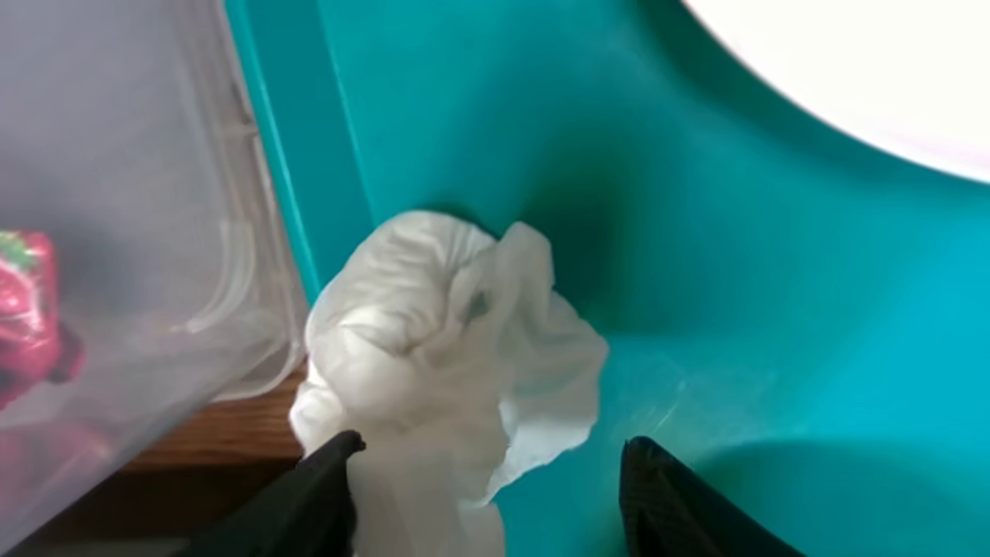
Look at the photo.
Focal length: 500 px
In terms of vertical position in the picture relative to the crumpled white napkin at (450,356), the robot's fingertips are further down.
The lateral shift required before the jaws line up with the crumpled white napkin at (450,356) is 9 mm to the left.
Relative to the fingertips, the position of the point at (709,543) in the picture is lower.
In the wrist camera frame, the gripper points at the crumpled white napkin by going up.
